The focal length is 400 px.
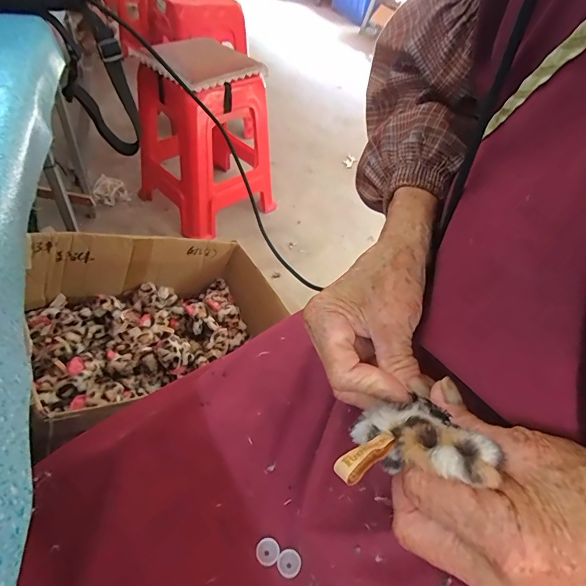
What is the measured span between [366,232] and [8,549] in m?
1.414

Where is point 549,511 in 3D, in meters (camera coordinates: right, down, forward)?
(0.104, 0.088, 0.160)

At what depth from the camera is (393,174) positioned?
311 mm

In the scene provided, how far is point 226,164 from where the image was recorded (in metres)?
1.565

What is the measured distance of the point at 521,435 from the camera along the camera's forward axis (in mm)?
186

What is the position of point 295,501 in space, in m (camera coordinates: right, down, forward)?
(0.002, 0.162, 0.309)

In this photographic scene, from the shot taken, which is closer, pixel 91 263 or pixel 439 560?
pixel 439 560

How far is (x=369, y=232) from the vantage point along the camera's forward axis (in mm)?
1469

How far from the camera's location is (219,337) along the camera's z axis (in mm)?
910

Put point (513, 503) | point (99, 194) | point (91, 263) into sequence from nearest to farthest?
point (513, 503), point (91, 263), point (99, 194)

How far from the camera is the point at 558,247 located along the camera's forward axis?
0.166 meters

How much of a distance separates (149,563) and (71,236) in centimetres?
69.0

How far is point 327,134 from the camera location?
204.3 centimetres

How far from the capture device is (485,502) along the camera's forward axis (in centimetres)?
16.6

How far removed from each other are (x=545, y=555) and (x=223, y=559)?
213mm

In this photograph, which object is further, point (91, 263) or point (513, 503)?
point (91, 263)

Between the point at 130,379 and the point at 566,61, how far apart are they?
80.9 cm

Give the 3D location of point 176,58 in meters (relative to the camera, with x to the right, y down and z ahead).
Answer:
(-0.369, -0.744, 1.258)

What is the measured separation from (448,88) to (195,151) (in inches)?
40.41

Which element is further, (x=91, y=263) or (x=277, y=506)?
(x=91, y=263)

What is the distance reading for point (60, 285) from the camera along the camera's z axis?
83.9 centimetres

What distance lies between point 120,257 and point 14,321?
28.13 inches

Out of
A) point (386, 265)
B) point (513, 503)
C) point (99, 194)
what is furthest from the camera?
point (99, 194)
